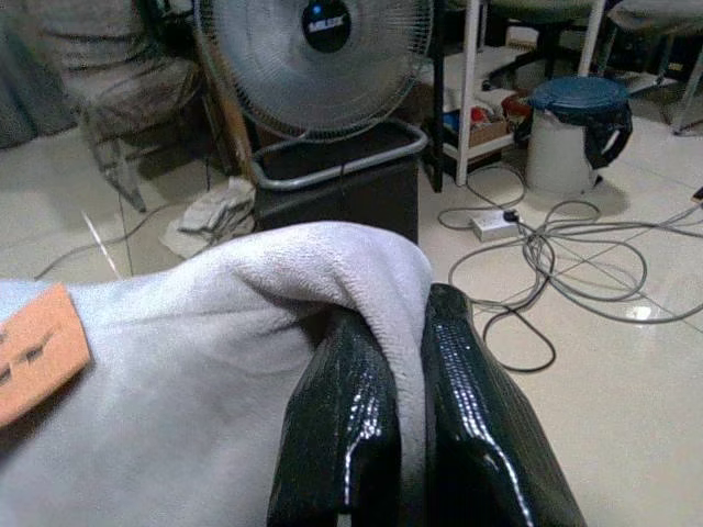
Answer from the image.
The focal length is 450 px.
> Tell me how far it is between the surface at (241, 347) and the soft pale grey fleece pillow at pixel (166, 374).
19 mm.
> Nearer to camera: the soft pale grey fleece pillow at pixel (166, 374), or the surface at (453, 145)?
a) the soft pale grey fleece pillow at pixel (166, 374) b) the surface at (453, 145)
a
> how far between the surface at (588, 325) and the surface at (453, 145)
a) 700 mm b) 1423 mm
a
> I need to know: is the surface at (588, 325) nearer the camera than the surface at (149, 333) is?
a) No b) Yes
a
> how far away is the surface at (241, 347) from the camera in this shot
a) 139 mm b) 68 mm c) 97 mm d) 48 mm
c
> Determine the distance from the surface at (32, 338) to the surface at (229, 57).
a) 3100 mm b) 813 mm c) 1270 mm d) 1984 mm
b
